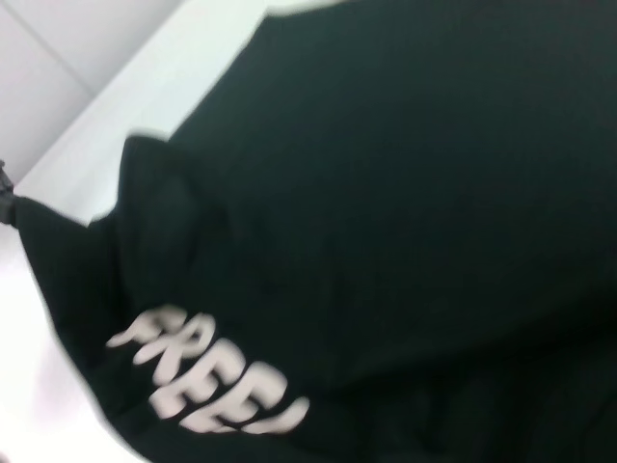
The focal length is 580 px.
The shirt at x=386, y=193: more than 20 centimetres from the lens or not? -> yes
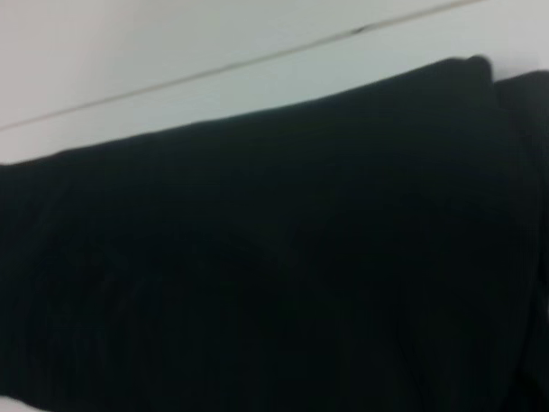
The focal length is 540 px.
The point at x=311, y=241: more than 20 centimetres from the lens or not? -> yes
